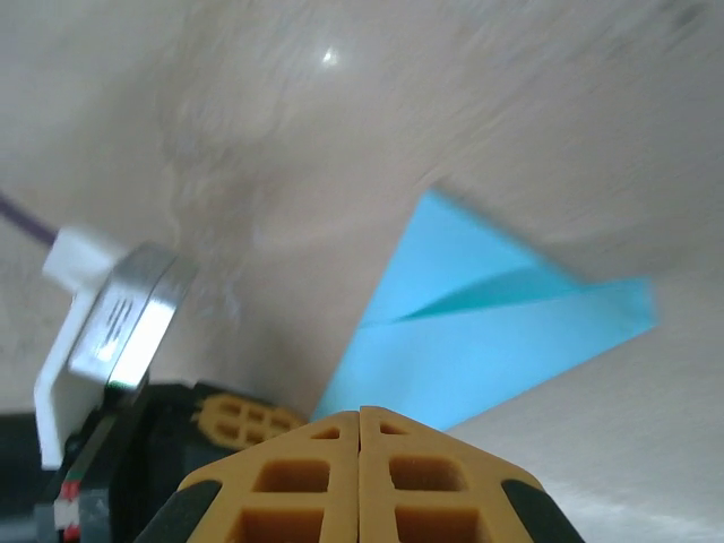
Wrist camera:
Estimate the camera's range to the paper at x=487, y=341. [centimeters] Tell me briefly.
Answer: Roughly 15.8 cm from the viewpoint.
the depth at the surface at x=706, y=103? [centimeters] Answer in a sentence.
Answer: The depth is 11.8 cm.
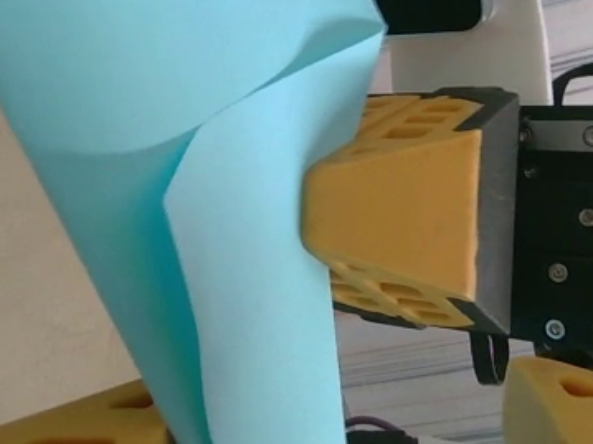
Estimate the camera's range to the surface at x=32, y=314. [centimeters] Tell me briefly.
Answer: Roughly 37.3 cm from the viewpoint.
the depth at the surface at x=468, y=410? [centimeters] Answer in a sentence.
Answer: The depth is 82.7 cm.
